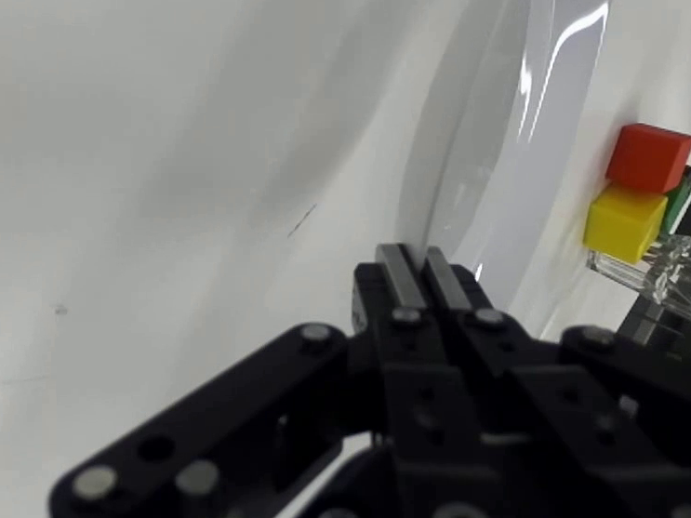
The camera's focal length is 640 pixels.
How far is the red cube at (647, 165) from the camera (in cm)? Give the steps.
Actual size ≈ 5.7 cm
Opposite edges: (639, 191), (659, 128)
Apparent size = √((659 − 639)² + (191 − 128)²) = 66 px
Depth = focal length × actual size / apparent size = 640 × 5.7 / 66 = 55.3 cm
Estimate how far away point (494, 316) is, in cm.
12.9
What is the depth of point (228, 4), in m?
0.214
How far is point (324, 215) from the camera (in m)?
0.295
